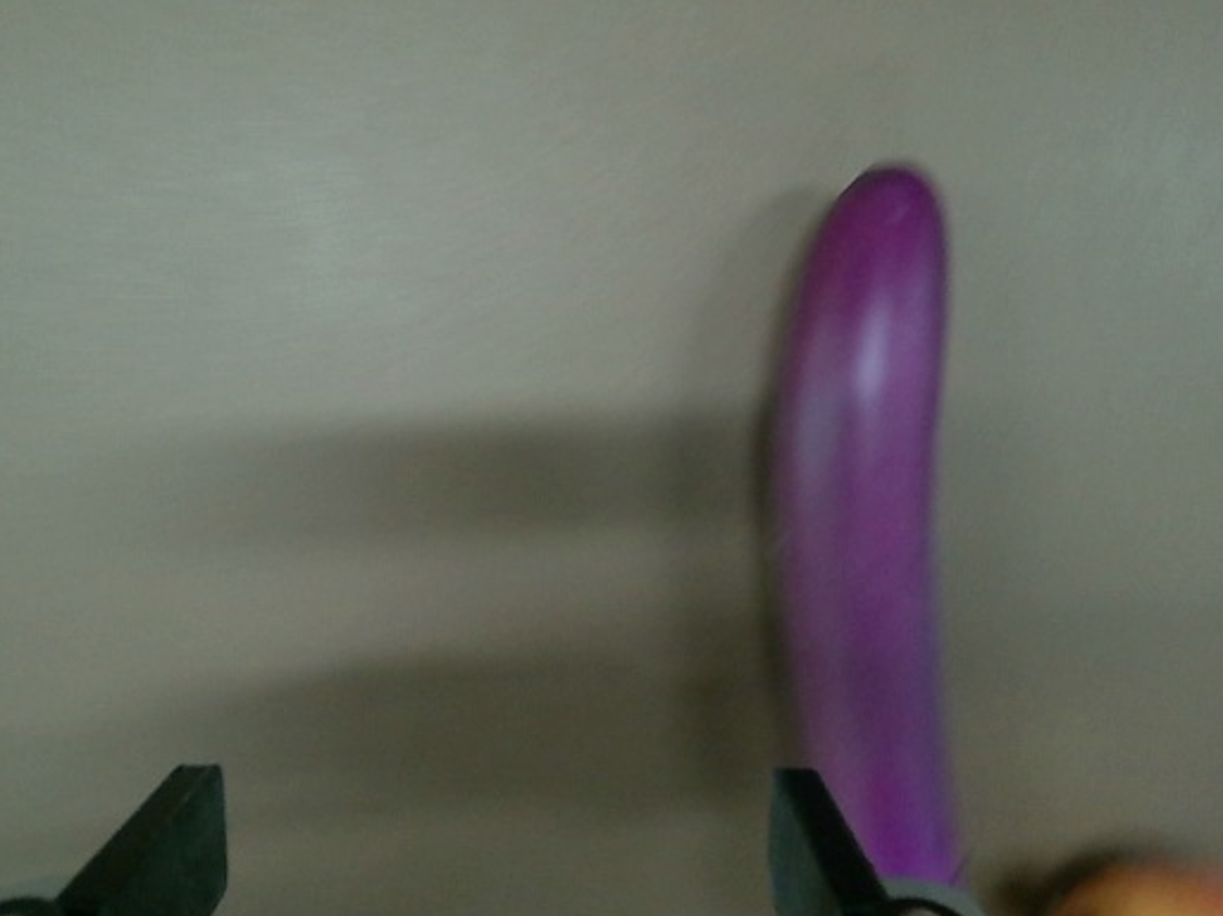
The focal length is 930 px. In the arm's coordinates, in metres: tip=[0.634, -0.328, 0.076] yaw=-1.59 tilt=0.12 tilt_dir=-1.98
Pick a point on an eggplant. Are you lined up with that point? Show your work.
Eggplant: at (864, 528)
Spot straight below the gripper: (483, 634)
Offset right in the image ≈ 0.091 m
Offset up in the image ≈ 0.032 m
Image right, in the arm's axes = (cos(yaw), sin(yaw)) = (cos(-1.59), sin(-1.59)) = (-0.019, -1.000)
Image up, in the arm's axes = (-sin(yaw), cos(yaw)) = (1.000, -0.019)
Move = offset right × image right + offset up × image up = 0.091 × (-0.019, -1.000) + 0.032 × (1.000, -0.019) = (0.030, -0.092) m
Target = tip + move = (0.634, -0.328) + (0.030, -0.092) = (0.664, -0.420) m
Distance to move = √(0.030² + (-0.092)²) = 0.097 m
Lined up (within 0.02 m)? 0.097 ≥ 0.02, so no
